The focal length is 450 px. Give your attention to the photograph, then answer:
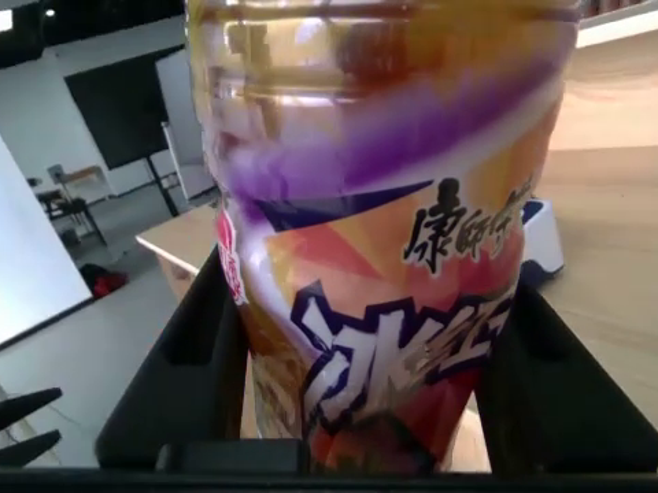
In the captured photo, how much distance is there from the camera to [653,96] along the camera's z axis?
579mm

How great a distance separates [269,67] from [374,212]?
0.025 meters

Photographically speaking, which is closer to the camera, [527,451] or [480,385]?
[527,451]

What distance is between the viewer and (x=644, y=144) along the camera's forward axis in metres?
0.612

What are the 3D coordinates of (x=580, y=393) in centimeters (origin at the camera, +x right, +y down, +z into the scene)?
(4.1, 2.4, 7.4)

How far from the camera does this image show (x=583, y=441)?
6.6 centimetres

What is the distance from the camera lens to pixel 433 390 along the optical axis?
3.42 inches

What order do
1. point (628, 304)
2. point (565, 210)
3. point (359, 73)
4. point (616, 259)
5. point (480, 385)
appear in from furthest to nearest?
point (565, 210) > point (616, 259) > point (628, 304) > point (480, 385) > point (359, 73)

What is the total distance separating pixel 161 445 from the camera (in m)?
0.065

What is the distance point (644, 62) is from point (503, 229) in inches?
25.78

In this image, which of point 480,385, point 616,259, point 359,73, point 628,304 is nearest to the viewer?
point 359,73

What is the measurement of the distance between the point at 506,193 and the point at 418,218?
15 millimetres

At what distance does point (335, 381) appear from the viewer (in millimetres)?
83

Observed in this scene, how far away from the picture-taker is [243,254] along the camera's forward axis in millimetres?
79

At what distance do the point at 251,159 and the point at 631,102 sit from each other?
0.699 meters

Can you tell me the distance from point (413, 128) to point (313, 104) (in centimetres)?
1.4

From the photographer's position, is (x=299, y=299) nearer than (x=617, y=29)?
Yes

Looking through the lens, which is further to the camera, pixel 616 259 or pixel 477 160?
pixel 616 259

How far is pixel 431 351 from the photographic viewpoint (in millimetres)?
81

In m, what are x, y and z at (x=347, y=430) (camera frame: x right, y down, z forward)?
(0.004, 0.036, 0.089)

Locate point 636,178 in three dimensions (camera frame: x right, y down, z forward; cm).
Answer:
(36.6, -8.1, 54.2)

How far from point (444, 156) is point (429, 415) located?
54 millimetres

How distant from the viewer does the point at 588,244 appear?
1.477 feet
